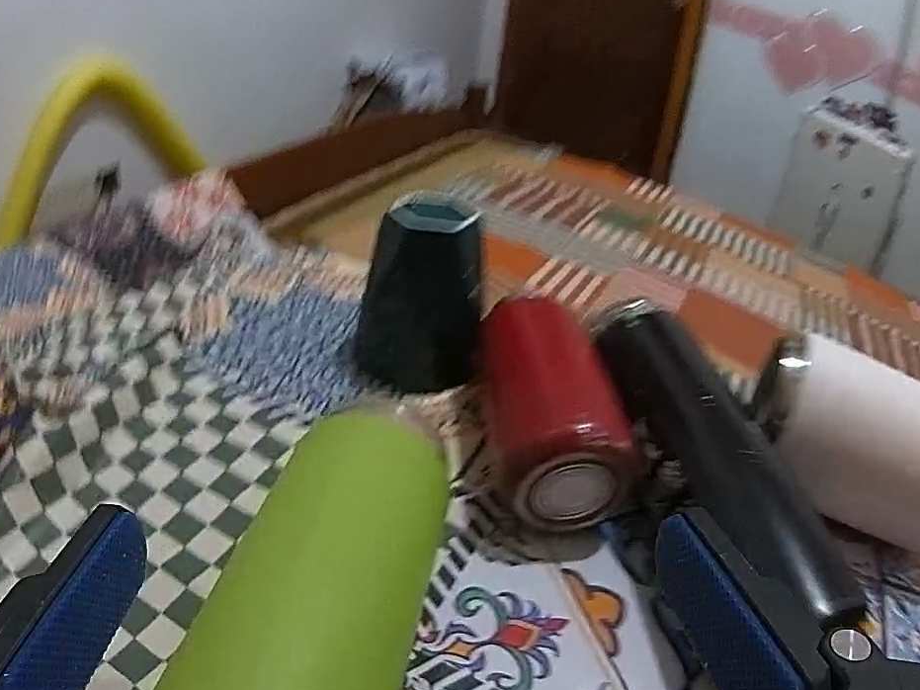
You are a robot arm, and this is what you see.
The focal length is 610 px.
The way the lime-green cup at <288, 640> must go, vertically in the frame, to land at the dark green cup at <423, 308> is up.
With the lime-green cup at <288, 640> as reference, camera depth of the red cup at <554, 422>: farther.
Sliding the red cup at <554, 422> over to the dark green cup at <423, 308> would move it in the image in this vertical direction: up.
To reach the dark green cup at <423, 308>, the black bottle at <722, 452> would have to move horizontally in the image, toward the left.
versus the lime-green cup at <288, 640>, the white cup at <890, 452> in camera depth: farther
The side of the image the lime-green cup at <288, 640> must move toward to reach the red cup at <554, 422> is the right.
